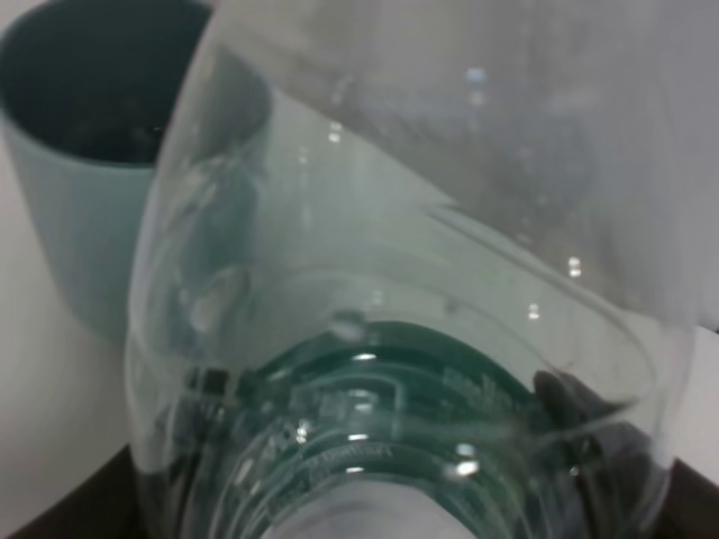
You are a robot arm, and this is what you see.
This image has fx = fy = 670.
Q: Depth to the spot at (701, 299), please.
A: 306 mm
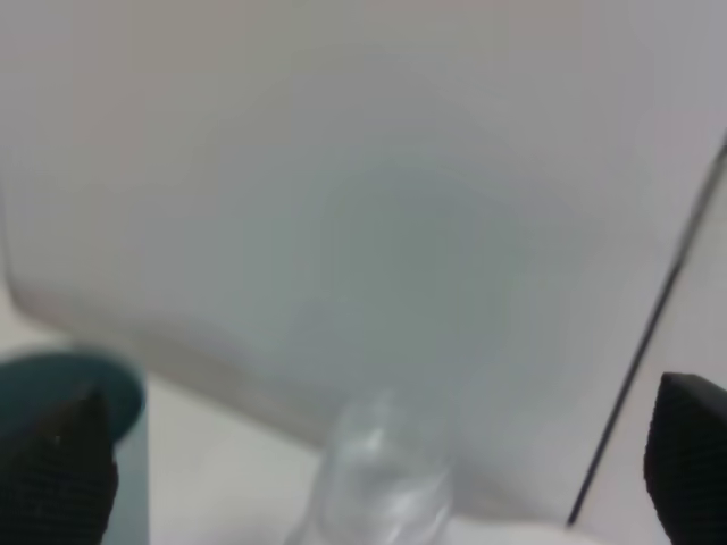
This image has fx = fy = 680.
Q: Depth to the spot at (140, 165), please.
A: 400 mm
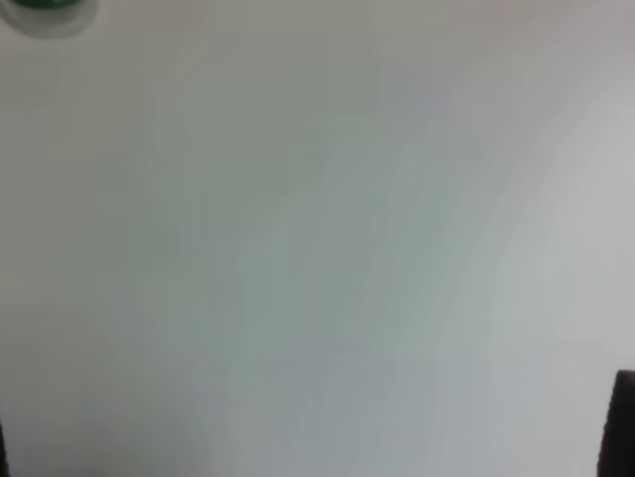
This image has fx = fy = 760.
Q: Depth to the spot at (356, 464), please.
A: 336 mm
